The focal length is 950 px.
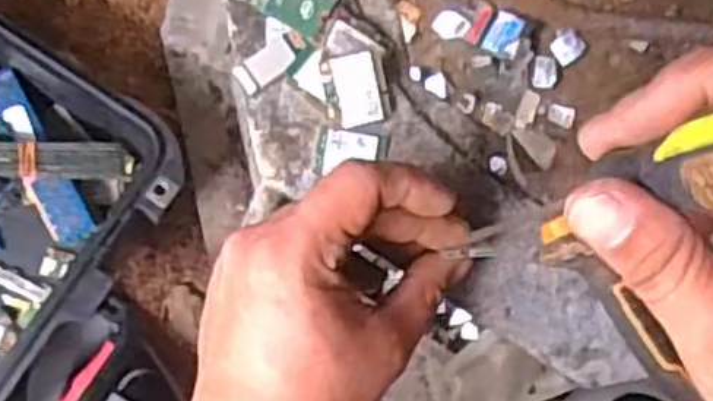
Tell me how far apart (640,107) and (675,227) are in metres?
0.031

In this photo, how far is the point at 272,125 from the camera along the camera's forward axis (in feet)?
1.311

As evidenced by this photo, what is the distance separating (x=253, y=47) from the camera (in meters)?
0.406

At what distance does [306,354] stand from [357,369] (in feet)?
0.071

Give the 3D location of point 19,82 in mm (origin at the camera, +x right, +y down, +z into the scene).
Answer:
(-247, -86, 710)

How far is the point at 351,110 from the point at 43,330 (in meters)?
0.336

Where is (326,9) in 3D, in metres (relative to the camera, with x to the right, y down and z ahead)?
(-0.012, -0.080, 0.400)

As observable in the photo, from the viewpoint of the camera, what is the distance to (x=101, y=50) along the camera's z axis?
0.776 metres

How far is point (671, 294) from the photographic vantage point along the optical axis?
223 mm

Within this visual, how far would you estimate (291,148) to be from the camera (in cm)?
39.8

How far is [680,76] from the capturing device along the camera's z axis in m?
0.226

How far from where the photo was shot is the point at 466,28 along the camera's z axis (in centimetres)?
77.2

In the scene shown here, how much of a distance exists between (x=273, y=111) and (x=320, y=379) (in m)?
0.124

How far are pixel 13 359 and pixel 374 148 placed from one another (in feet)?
1.147

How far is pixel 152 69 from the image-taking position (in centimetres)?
76.6

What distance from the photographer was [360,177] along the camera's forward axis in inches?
13.34

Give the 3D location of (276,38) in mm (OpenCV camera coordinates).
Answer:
(-33, -67, 399)

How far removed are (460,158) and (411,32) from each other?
0.386m
